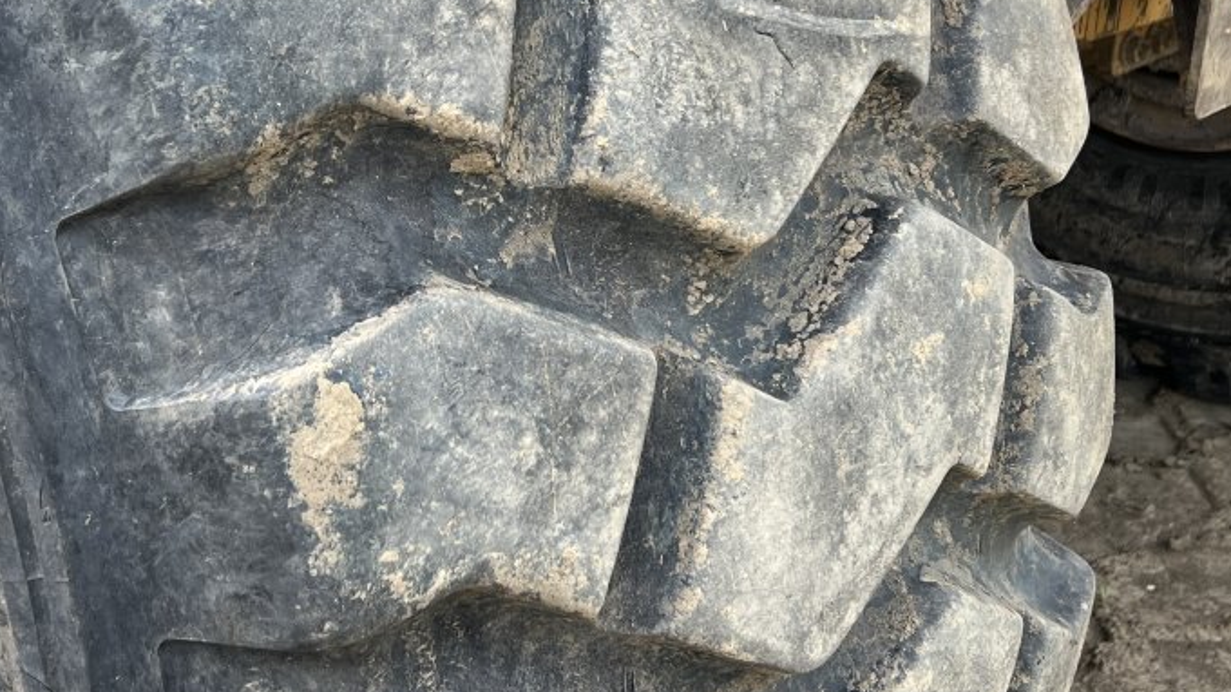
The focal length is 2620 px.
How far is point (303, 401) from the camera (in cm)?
121.1
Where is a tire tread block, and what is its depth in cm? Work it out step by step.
Pixel: (400, 475)
Endpoints: (158, 538), (648, 410)
Span in the image = √((648 - 158)² + (538 - 410)²) = 506 px
True span ≈ 23.7 cm
Depth = focal length × true span / span in the image = 2620 × 23.7 / 506 = 122.7 cm
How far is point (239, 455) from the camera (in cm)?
121.9
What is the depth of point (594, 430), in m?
1.267
